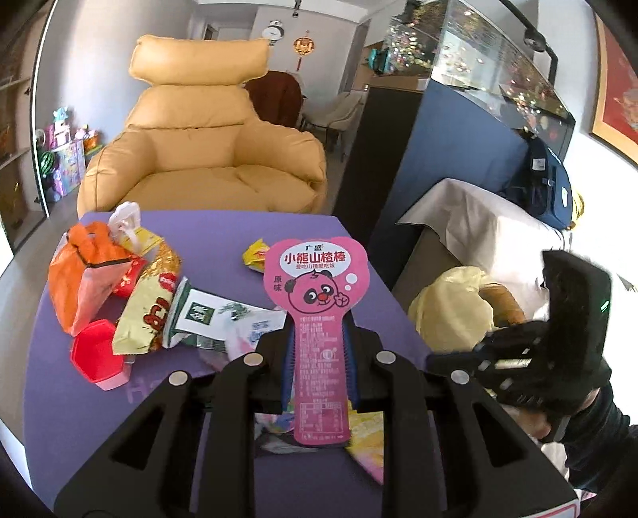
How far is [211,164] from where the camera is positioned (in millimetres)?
833

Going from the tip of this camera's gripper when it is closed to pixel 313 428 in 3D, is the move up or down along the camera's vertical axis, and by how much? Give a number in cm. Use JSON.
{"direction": "down", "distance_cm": 3.1}

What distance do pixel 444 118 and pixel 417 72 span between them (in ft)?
0.584

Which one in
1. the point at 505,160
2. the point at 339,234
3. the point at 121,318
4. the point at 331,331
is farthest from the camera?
the point at 505,160

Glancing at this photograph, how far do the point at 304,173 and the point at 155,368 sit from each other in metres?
0.641

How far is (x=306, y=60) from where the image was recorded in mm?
3277

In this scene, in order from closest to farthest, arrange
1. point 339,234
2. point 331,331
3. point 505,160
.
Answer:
1. point 331,331
2. point 339,234
3. point 505,160

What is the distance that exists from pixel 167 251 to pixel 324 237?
0.291 m

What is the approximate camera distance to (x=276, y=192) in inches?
25.87

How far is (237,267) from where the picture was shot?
341 millimetres

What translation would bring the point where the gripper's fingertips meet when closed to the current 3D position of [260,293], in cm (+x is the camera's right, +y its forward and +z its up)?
(-7.4, 18.6, -1.7)

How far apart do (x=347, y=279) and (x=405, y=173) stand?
0.647m

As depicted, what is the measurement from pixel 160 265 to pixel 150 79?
1.010 metres

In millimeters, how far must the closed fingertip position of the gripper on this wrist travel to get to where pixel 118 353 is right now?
179

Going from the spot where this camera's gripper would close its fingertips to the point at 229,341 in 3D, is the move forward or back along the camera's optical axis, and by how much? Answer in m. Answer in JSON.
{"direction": "forward", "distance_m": 0.074}

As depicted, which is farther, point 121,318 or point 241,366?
point 121,318

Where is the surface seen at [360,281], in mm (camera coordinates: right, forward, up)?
(20, 110, -12)

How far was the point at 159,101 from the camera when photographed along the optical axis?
0.693 m

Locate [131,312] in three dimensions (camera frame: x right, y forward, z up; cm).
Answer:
(-17.3, 17.7, -5.4)

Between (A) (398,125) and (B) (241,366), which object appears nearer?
(B) (241,366)

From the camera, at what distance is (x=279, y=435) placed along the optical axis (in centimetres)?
17.7

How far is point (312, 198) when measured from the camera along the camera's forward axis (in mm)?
687

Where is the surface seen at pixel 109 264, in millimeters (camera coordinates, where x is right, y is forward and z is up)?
(-198, 172, -10)

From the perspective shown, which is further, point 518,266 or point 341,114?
point 341,114

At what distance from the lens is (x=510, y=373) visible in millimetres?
116

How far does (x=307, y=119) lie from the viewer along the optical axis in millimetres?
2970

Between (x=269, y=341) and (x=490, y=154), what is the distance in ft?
2.989
